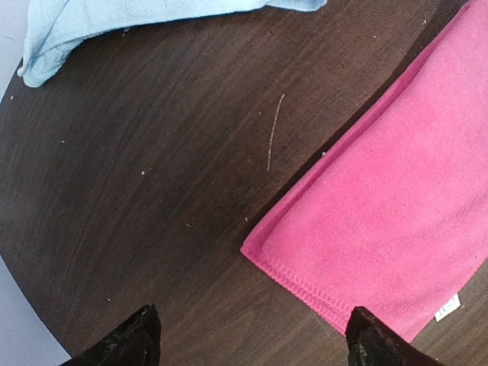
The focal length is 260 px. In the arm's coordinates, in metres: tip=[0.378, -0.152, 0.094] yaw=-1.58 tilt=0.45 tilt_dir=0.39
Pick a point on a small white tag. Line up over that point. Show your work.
Small white tag: pixel (453, 304)
Where the gripper would land: (272, 271)
Gap right in the image: about 0.151 m
Gap up in the image: about -0.042 m
Image right, in the arm's axes = (cos(yaw), sin(yaw)) = (cos(-1.58), sin(-1.58)) = (-0.009, -1.000)
Image up, in the arm's axes = (-sin(yaw), cos(yaw)) = (1.000, -0.009)
Move = gap right * image right + gap up * image up = 0.151 * (-0.009, -1.000) + (-0.042) * (1.000, -0.009) = (-0.043, -0.151) m
Goal = tip + move = (0.378, -0.152) + (-0.043, -0.151) = (0.335, -0.303) m
Length of the move = sqrt((-0.043)^2 + (-0.151)^2) = 0.157 m
Lined up to begin with (within 0.02 m)? 0.157 >= 0.02, so no
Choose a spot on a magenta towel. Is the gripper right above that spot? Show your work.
Magenta towel: pixel (380, 230)
Where the gripper would land: (272, 271)
Gap right in the image: about 0.071 m
Gap up in the image: about 0.026 m
Image right, in the arm's axes = (cos(yaw), sin(yaw)) = (cos(-1.58), sin(-1.58)) = (-0.009, -1.000)
Image up, in the arm's axes = (-sin(yaw), cos(yaw)) = (1.000, -0.009)
Move = gap right * image right + gap up * image up = 0.071 * (-0.009, -1.000) + 0.026 * (1.000, -0.009) = (0.025, -0.071) m
Goal = tip + move = (0.378, -0.152) + (0.025, -0.071) = (0.403, -0.223) m
Length of the move = sqrt(0.025^2 + (-0.071)^2) = 0.075 m
Lined up (within 0.02 m)? 0.075 >= 0.02, so no
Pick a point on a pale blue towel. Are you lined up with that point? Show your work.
Pale blue towel: pixel (59, 24)
Where the gripper would land: (272, 271)
Gap right in the image: about -0.192 m
Gap up in the image: about 0.208 m
Image right, in the arm's axes = (cos(yaw), sin(yaw)) = (cos(-1.58), sin(-1.58)) = (-0.009, -1.000)
Image up, in the arm's axes = (-sin(yaw), cos(yaw)) = (1.000, -0.009)
Move = gap right * image right + gap up * image up = -0.192 * (-0.009, -1.000) + 0.208 * (1.000, -0.009) = (0.210, 0.190) m
Goal = tip + move = (0.378, -0.152) + (0.210, 0.190) = (0.588, 0.038) m
Length of the move = sqrt(0.210^2 + 0.190^2) = 0.283 m
Lined up (within 0.02 m)? 0.283 >= 0.02, so no
